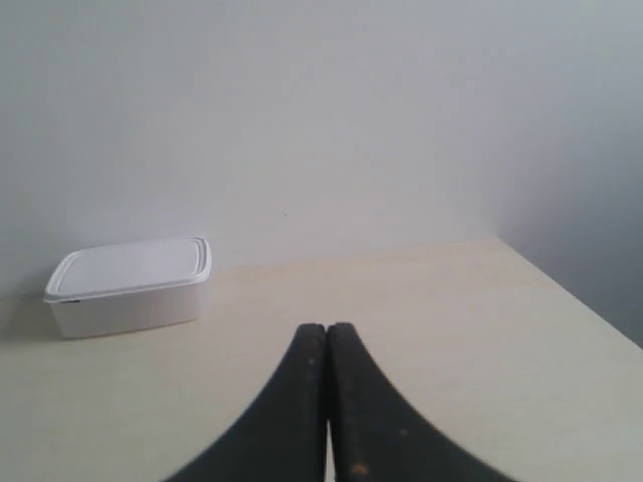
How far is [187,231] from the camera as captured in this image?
699 mm

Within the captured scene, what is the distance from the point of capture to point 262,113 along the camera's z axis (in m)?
0.646

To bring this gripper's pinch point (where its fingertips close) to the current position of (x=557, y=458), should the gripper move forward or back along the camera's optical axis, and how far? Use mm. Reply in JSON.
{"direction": "forward", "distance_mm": 294}

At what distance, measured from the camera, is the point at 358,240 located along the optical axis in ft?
2.489

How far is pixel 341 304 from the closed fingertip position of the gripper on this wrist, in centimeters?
52.7

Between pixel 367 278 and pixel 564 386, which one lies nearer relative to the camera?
pixel 564 386

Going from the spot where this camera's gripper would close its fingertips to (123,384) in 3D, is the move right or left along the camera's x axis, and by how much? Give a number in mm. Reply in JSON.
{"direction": "left", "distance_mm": 206}

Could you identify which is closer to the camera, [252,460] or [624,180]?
[252,460]

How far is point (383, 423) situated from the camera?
0.075 metres

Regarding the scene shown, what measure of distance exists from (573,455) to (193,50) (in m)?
0.570

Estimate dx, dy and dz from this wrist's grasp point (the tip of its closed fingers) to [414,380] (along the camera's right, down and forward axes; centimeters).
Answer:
(9.5, 12.8, 38.8)

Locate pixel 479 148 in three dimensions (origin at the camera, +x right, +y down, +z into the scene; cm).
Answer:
(23.4, -10.9, 72.9)

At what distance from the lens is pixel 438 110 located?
2.267 feet

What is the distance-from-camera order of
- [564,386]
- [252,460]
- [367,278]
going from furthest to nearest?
[367,278] → [564,386] → [252,460]

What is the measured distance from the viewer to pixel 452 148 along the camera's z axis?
2.364 ft

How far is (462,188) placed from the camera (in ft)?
2.471

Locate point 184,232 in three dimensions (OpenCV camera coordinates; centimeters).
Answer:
(-19.1, 1.4, 69.8)

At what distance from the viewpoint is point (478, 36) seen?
656mm

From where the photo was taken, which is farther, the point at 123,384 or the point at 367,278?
the point at 367,278

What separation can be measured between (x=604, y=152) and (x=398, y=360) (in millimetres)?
497

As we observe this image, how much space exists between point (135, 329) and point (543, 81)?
2.085 ft

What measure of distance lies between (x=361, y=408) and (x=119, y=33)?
0.603 m

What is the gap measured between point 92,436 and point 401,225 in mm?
490

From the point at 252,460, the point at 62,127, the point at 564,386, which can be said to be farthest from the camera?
the point at 62,127

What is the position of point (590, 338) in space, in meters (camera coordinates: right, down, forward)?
(0.304, 0.131, 0.563)

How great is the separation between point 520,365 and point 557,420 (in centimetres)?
7.8

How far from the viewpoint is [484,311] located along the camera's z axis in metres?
0.618
